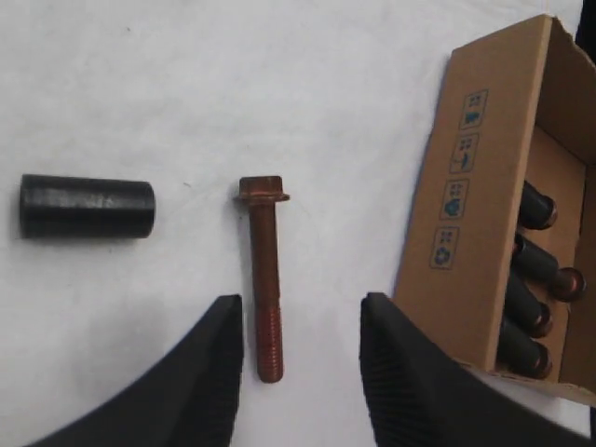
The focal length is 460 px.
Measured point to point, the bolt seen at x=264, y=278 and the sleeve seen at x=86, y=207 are 6.3 centimetres apart.
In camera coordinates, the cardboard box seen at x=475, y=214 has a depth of 18.6 centimetres.
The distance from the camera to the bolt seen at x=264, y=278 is 16.2 centimetres.
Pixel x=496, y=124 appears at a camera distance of 19.1 centimetres.
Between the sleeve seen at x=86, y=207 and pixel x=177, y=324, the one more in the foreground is the sleeve seen at x=86, y=207.
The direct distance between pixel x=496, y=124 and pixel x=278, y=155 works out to 9.1 centimetres.
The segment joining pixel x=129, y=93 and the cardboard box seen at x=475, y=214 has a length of 13.6 centimetres.
